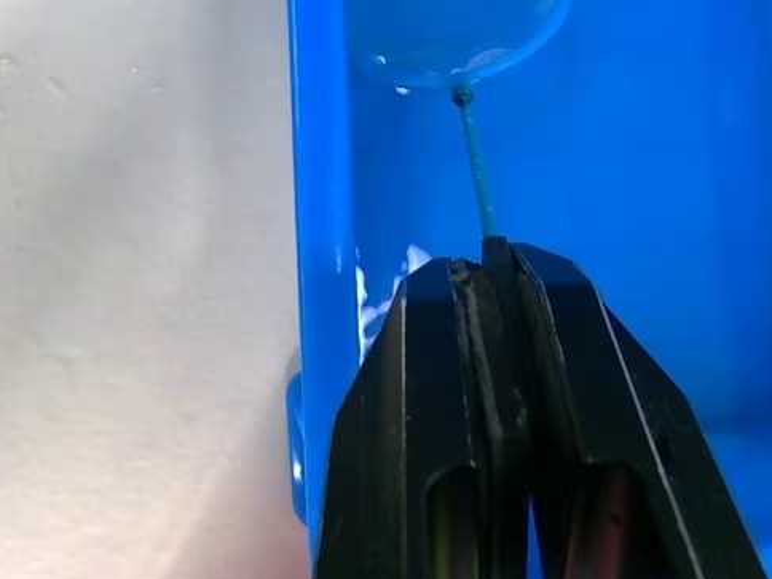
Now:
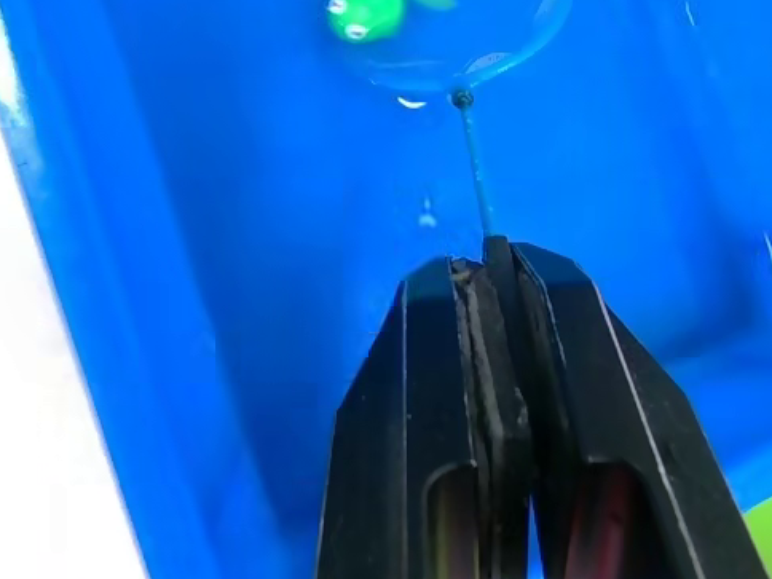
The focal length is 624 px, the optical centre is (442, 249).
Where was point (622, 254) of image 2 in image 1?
[690, 317]
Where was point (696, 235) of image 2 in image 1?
[757, 318]
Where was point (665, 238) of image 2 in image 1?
[731, 313]
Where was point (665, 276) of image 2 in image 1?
[722, 348]
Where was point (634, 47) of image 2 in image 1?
[748, 132]
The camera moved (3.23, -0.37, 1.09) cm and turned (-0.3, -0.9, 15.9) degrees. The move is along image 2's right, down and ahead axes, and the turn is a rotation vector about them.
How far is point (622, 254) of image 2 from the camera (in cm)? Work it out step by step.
Match in image 1: (690, 317)
Lens distortion: small
With the camera's turn undone = (690, 317) rotated by (0.3, 0.9, -15.9) degrees = (710, 242)
Disparity in x = 710 − 622 = 88 px
Pixels from centre = 710 − 442 = 268 px
Depth = (focal length × move right − pixels from centre × move ahead) ÷ disparity = (624 × 3.23 − 268 × 1.09) ÷ 88 = (2015.52 − 292.12) ÷ 88 = 1723.4 ÷ 88 = 19.6 cm
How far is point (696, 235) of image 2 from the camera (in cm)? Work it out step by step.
Match in image 1: (757, 318)
Lens distortion: small
With the camera's turn undone = (757, 318) rotated by (0.3, 0.9, -15.9) degrees = (776, 224)
Disparity in x = 776 − 696 = 80 px
Pixels from centre = 776 − 442 = 334 px
Depth = (focal length × move right − pixels from centre × move ahead) ÷ disparity = (624 × 3.23 − 334 × 1.09) ÷ 80 = (2015.52 − 364.06) ÷ 80 = 1651.46 ÷ 80 = 20.6 cm
